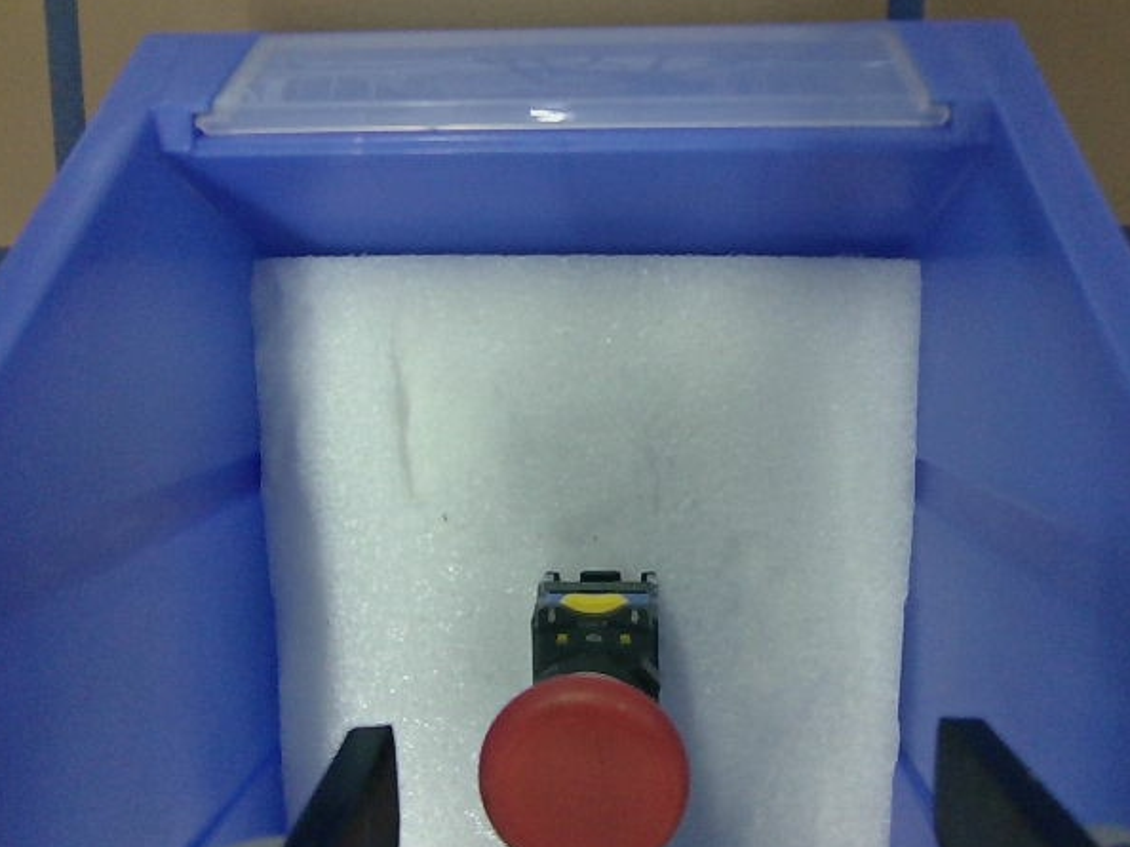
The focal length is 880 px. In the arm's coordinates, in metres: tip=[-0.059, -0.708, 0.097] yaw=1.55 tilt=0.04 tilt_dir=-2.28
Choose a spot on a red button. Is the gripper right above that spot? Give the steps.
Red button: at (583, 760)
Spot straight below the gripper: (659, 746)
Gap right in the image ≈ -0.014 m
Gap up in the image ≈ 0.000 m
Image right, in the arm's axes = (cos(yaw), sin(yaw)) = (cos(1.55), sin(1.55)) = (0.021, 1.000)
Image up, in the arm's axes = (-sin(yaw), cos(yaw)) = (-1.000, 0.021)
Move = gap right * image right + gap up * image up = -0.014 * (0.021, 1.000) + 0.000 * (-1.000, 0.021) = (0.000, -0.014) m
New position = tip + move = (-0.059, -0.708) + (0.000, -0.014) = (-0.059, -0.722) m
Distance to move = sqrt(0.000^2 + (-0.014)^2) = 0.014 m
Lined up (within 0.02 m)? 0.014 < 0.02, so yes
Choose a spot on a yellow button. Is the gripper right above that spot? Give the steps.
Yellow button: at (596, 606)
Spot straight below the gripper: (659, 746)
Gap right in the image ≈ -0.012 m
Gap up in the image ≈ 0.016 m
Image right, in the arm's axes = (cos(yaw), sin(yaw)) = (cos(1.55), sin(1.55)) = (0.021, 1.000)
Image up, in the arm's axes = (-sin(yaw), cos(yaw)) = (-1.000, 0.021)
Move = gap right * image right + gap up * image up = -0.012 * (0.021, 1.000) + 0.016 * (-1.000, 0.021) = (-0.016, -0.012) m
New position = tip + move = (-0.059, -0.708) + (-0.016, -0.012) = (-0.075, -0.720) m
Distance to move = sqrt((-0.016)^2 + (-0.012)^2) = 0.02000 m
Lined up (within 0.02 m)? 0.02000 >= 0.02, so no
